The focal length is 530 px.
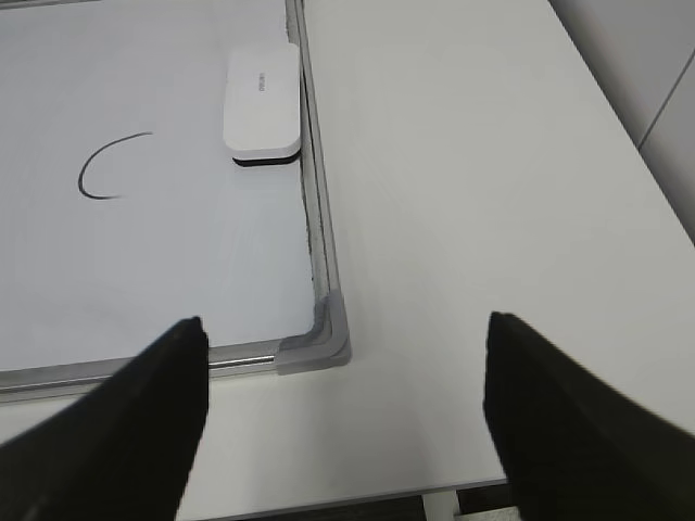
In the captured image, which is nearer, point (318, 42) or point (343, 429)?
point (343, 429)

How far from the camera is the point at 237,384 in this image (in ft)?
1.09

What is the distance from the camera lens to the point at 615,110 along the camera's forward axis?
1.649ft

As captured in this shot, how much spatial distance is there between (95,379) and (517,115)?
0.39 metres

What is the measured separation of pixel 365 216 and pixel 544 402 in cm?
32.1

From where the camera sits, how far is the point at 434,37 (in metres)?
0.54

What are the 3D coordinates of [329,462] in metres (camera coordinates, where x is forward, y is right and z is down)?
(0.305, -0.012, 0.127)

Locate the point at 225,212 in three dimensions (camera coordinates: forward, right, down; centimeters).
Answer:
(40.4, -9.4, -2.2)

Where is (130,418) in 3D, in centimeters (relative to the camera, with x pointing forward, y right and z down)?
(8.2, -3.3, 2.7)

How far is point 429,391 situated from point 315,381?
0.231 ft

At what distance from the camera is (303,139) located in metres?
0.45

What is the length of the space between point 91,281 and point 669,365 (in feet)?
1.25

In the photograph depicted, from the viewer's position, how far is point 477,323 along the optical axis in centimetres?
35.2

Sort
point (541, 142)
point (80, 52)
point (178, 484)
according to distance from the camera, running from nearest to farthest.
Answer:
point (178, 484) < point (541, 142) < point (80, 52)

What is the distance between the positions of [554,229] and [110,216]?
332 mm

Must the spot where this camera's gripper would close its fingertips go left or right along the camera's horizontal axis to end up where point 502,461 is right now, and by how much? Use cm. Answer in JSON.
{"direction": "right", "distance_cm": 3.3}

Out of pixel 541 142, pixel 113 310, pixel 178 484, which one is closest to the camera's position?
pixel 178 484

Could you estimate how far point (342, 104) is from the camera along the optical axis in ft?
1.58

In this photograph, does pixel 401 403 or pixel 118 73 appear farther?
pixel 118 73

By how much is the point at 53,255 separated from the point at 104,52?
0.790 feet

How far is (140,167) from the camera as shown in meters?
0.43

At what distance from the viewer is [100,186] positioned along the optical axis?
423 mm

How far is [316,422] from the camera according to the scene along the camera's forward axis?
0.32 metres

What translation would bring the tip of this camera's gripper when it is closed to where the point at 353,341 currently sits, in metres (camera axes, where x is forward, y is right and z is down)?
(0.225, 0.003, 0.040)

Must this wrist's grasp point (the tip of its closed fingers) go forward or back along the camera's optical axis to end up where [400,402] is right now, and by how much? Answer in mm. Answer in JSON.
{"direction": "forward", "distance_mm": 202}

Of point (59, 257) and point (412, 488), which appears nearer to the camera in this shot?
point (412, 488)

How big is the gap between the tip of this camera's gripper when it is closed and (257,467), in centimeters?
21.6
